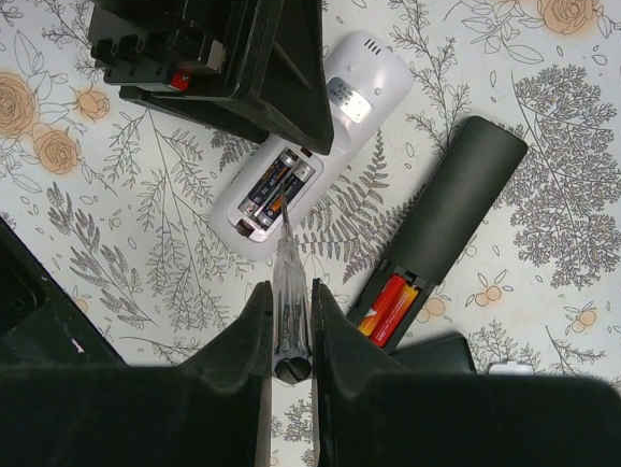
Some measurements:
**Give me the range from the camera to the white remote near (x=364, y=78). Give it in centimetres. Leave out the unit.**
22.5

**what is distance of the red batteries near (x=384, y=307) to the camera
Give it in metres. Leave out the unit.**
0.259

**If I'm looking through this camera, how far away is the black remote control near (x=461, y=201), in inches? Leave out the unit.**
9.5

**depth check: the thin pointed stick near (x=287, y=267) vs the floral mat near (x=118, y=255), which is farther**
floral mat

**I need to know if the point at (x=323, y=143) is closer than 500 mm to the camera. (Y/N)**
Y

